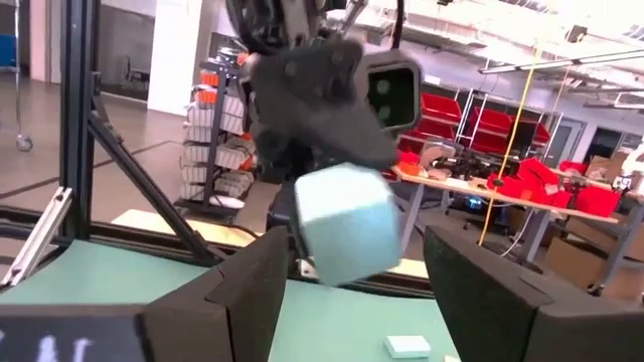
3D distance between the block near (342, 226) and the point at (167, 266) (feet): 1.7
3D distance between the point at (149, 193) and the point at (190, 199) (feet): 7.5
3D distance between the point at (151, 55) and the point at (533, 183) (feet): 15.3
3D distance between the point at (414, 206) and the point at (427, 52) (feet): 8.9
